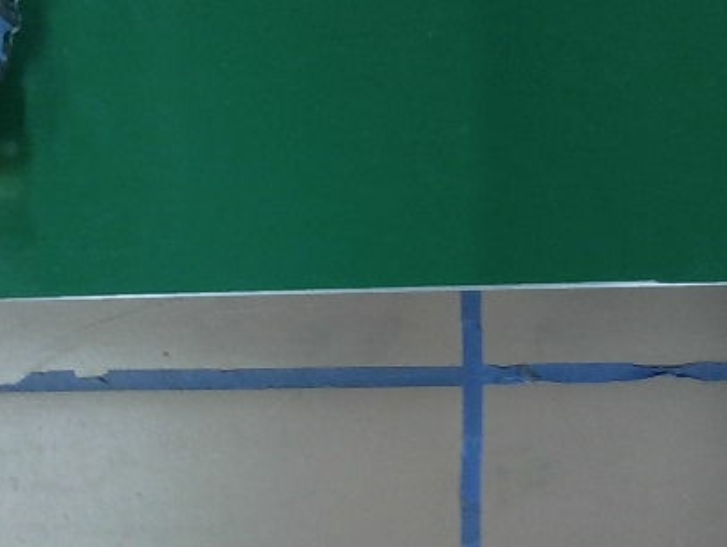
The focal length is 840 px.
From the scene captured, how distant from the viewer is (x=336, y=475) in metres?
0.406

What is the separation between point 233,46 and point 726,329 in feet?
0.882

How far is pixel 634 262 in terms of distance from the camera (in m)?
0.334

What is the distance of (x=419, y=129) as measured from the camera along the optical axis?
32.8 cm

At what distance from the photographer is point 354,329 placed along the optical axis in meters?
0.402

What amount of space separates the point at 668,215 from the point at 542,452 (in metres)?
0.138

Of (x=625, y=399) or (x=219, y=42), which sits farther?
(x=625, y=399)

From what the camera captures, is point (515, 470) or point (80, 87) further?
point (515, 470)

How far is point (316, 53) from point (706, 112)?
153 mm

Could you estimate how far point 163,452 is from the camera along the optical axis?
15.73 inches

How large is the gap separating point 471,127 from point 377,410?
0.488ft

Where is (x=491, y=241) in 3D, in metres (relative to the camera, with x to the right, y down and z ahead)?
(0.050, -0.013, 0.331)

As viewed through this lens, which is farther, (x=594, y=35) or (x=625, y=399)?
(x=625, y=399)

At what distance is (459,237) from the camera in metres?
0.330

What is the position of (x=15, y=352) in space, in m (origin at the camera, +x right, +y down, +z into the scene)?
(-0.166, 0.038, 0.391)

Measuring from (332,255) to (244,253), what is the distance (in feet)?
0.113

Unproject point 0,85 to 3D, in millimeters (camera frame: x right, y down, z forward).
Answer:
(-139, -72, 318)

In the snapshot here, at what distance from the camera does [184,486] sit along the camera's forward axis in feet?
1.317

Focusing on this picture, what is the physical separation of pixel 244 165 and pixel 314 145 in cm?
2.8

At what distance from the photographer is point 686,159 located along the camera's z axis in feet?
1.100

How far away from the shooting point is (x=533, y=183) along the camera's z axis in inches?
13.05
